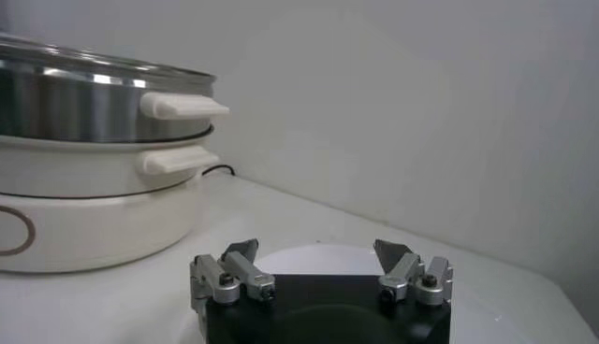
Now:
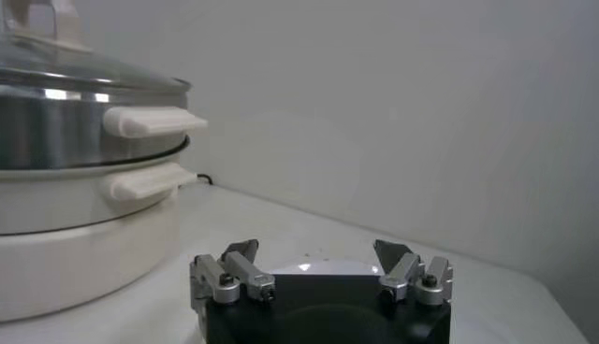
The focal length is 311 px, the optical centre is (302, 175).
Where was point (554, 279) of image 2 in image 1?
[569, 279]
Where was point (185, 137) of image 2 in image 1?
[210, 125]
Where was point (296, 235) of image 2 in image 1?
[310, 223]
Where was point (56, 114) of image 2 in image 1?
[101, 96]
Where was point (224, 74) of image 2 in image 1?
[248, 70]
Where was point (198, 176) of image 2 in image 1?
[222, 165]
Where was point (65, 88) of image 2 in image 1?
[110, 74]
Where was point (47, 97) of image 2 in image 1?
[94, 81]
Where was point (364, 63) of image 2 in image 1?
[381, 60]
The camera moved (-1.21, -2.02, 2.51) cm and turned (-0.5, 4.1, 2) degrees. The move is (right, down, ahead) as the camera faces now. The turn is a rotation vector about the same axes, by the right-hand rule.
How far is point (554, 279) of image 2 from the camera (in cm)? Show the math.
Same point in image 1: (569, 279)
Lens distortion: small
Without the rotation = (569, 279) rotated by (0.5, -4.1, -2) degrees = (535, 262)
Shift in x = 535 - 554 = -19 px
Pixels from centre = 535 - 302 = 233 px
Depth = (focal length × move right - pixels from centre × move ahead) / shift = (311 × (-1.21) - 233 × 2.51) / (-19) = (-376.31 - 584.83) / (-19) = -961.14 / (-19) = 50.6 cm
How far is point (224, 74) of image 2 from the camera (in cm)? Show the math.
Same point in image 1: (248, 70)
Lens distortion: small
Without the rotation = (248, 70) rotated by (0.5, -4.1, -2) degrees = (221, 68)
Shift in y = 68 - 74 = -6 px, too small to triangulate
Depth by eye ≈ 61.9 cm
